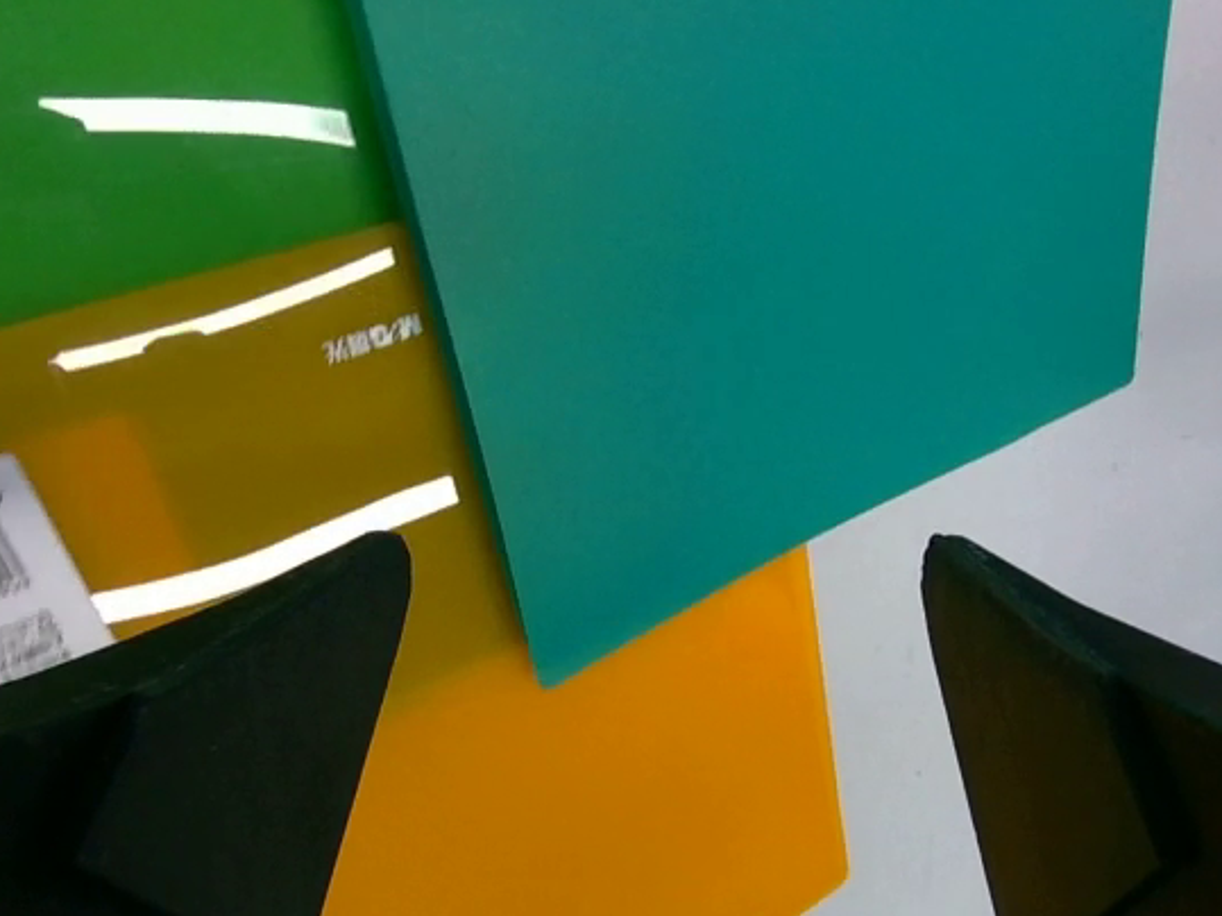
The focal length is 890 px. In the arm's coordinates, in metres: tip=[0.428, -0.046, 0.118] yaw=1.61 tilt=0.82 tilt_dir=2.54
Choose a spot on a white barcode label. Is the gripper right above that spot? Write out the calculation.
White barcode label: at (12, 556)
Spot straight below the gripper: (472, 440)
Error right in the image ≈ -0.099 m
Error up in the image ≈ -0.010 m
Image right, in the arm's axes = (cos(yaw), sin(yaw)) = (cos(1.61), sin(1.61)) = (-0.039, 0.999)
Image up, in the arm's axes = (-sin(yaw), cos(yaw)) = (-0.999, -0.039)
Move = error right × image right + error up × image up = -0.099 × (-0.039, 0.999) + (-0.010) × (-0.999, -0.039) = (0.014, -0.099) m
Goal = tip + move = (0.428, -0.046) + (0.014, -0.099) = (0.442, -0.145) m
Distance to move = √(0.014² + (-0.099)²) = 0.100 m
Lined up (within 0.02 m)? 0.100 ≥ 0.02, so no
